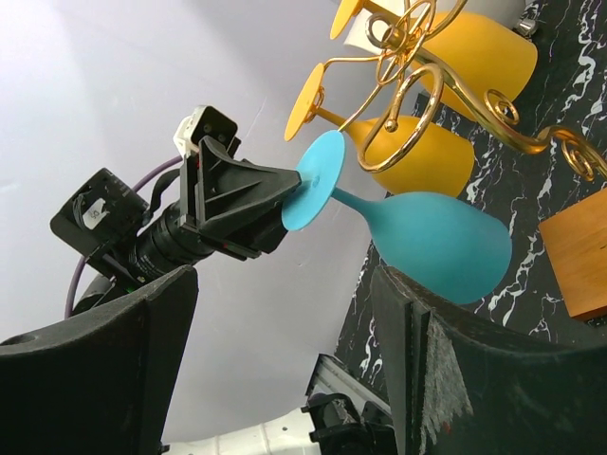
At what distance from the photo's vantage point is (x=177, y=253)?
1.093ft

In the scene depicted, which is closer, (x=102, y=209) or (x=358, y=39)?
(x=102, y=209)

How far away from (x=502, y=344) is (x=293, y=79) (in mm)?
799

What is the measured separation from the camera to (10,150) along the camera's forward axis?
621 mm

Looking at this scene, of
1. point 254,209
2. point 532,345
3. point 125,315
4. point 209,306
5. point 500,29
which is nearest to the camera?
point 532,345

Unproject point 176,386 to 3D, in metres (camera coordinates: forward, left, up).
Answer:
(0.724, 0.249, -0.303)

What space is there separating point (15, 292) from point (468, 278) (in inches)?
28.07

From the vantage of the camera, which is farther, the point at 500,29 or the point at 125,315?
the point at 500,29

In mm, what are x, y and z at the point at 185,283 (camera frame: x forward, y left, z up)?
(131, 42, -19)

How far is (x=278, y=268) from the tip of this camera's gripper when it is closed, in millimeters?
641

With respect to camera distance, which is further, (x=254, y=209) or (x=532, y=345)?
(x=254, y=209)

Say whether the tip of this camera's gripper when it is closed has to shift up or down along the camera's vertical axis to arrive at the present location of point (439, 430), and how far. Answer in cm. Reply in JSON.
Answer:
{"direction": "down", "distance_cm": 2.8}

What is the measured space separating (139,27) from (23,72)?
0.211 metres

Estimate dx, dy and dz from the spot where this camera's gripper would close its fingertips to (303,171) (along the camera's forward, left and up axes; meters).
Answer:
(0.130, -0.007, 0.061)

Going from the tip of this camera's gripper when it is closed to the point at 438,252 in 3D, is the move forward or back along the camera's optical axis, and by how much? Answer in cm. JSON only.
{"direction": "forward", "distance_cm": 11.9}

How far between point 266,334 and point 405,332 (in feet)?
2.328

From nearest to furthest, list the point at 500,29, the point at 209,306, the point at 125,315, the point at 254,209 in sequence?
the point at 125,315, the point at 254,209, the point at 500,29, the point at 209,306

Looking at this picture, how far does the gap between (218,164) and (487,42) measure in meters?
0.247

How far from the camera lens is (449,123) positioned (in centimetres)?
71.6

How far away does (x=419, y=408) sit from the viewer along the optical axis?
0.094 m

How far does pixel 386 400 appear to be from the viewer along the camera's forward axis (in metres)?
0.597

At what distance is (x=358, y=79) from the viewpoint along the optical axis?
33.07 inches

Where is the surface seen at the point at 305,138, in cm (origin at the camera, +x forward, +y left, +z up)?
(80.1, -0.4, 19.8)

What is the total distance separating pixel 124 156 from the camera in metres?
0.680

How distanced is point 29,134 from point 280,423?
62.0cm

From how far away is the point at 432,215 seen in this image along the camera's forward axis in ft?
0.896

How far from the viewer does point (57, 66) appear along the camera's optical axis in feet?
2.097
